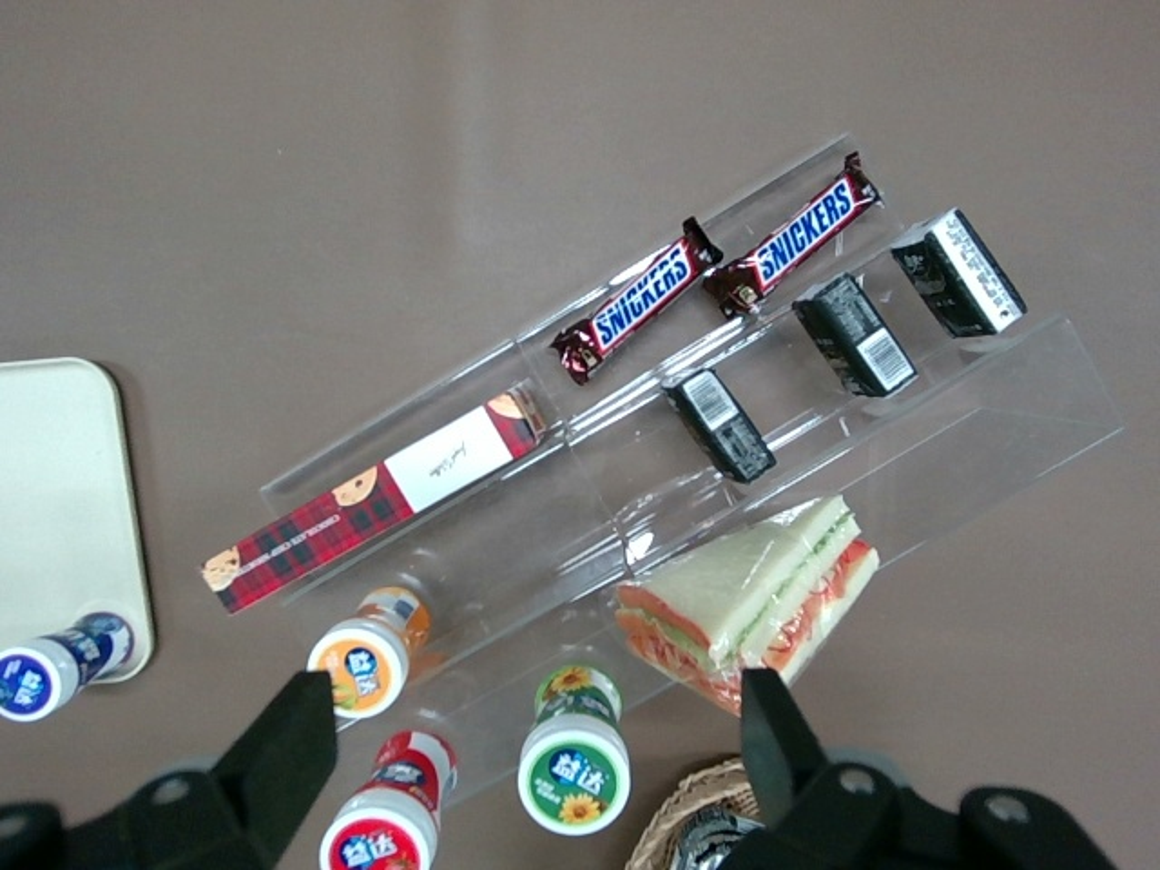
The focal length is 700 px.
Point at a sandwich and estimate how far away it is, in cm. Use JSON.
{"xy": [751, 599], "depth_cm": 32.3}
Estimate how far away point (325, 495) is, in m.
0.45
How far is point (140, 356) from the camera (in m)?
0.55
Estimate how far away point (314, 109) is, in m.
0.53
